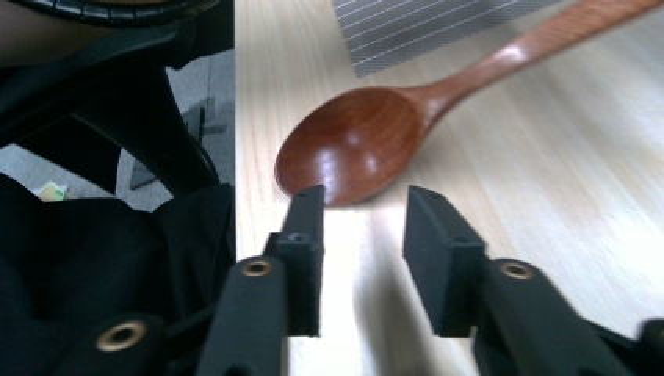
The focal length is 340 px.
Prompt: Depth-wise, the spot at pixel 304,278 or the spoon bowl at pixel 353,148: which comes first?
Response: Should be the spot at pixel 304,278.

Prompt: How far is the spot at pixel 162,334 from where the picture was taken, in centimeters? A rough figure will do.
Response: It's roughly 5 cm from the lens.

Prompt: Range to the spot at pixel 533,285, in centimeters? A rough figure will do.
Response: Estimated at 6 cm.

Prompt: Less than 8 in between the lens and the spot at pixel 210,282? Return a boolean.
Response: false

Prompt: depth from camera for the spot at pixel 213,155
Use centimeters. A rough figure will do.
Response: Approximately 121 cm.

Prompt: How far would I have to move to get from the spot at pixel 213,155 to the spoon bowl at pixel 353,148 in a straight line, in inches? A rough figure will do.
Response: Estimated: 45 in.

